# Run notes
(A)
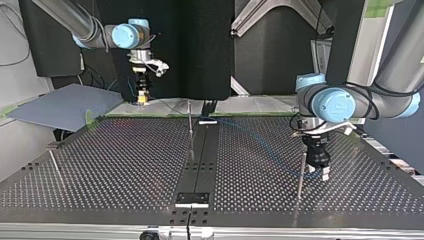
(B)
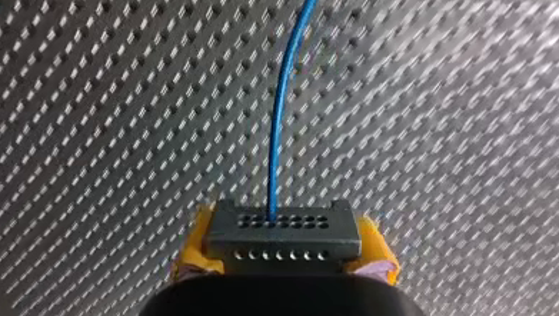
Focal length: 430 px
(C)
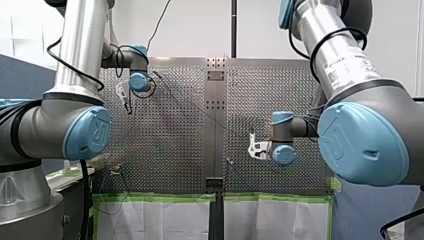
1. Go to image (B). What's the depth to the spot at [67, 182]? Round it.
About 38 centimetres.
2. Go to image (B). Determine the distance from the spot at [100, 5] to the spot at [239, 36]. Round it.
About 10 centimetres.
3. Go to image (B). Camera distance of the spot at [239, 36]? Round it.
About 32 centimetres.
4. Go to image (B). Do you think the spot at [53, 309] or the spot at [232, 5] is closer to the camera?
The spot at [232, 5].
